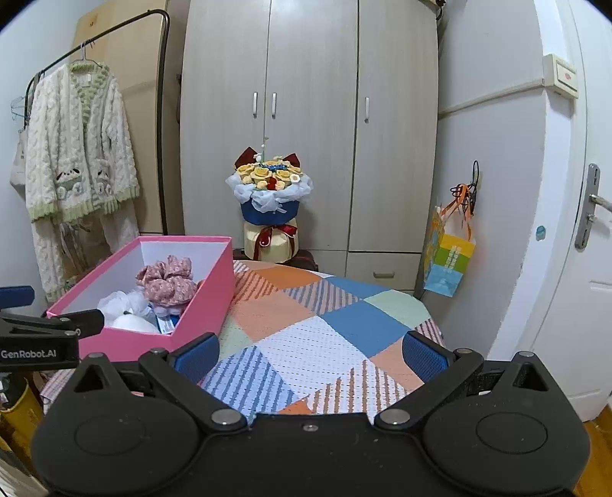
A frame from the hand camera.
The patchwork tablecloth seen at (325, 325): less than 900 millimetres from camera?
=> Yes
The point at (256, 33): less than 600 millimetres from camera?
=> No
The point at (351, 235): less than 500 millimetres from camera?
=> No
